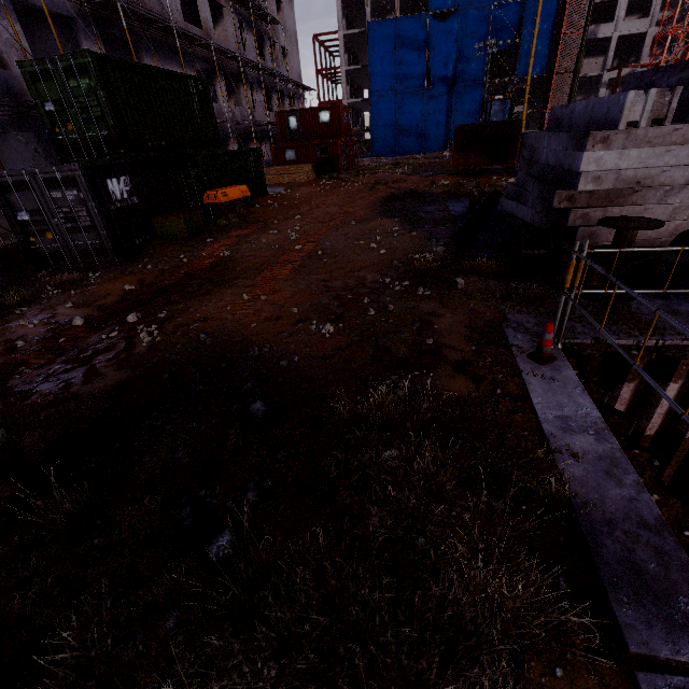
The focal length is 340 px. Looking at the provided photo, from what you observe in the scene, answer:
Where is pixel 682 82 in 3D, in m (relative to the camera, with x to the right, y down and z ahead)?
(6.66, -5.17, 6.80)

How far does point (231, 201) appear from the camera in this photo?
13742 mm

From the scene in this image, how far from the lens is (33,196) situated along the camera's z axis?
8.89m

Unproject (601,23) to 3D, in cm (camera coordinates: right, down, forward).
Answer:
(3522, -4408, 4725)

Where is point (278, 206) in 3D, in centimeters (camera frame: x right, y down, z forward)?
(-346, -722, 1798)

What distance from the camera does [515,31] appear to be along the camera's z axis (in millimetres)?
45219

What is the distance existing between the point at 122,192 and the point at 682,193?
43.6ft

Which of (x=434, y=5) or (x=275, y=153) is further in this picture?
(x=434, y=5)

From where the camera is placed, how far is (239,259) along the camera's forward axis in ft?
30.7

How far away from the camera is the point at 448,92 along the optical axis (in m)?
49.0

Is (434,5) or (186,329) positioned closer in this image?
(186,329)

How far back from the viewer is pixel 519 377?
164 inches

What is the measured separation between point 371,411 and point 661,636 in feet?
7.87

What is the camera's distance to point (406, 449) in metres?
3.14

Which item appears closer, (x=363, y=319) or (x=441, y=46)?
(x=363, y=319)

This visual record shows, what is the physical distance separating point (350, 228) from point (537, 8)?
55409 mm

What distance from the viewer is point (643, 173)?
5.86m

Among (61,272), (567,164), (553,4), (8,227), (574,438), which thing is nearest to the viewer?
(574,438)

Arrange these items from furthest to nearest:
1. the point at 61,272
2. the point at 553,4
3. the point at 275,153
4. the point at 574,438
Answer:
the point at 553,4 > the point at 275,153 > the point at 61,272 > the point at 574,438

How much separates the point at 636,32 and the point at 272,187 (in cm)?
5588

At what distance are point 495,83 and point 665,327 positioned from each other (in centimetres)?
6440

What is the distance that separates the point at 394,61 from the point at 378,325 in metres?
58.4

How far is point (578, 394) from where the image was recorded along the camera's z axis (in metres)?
3.78
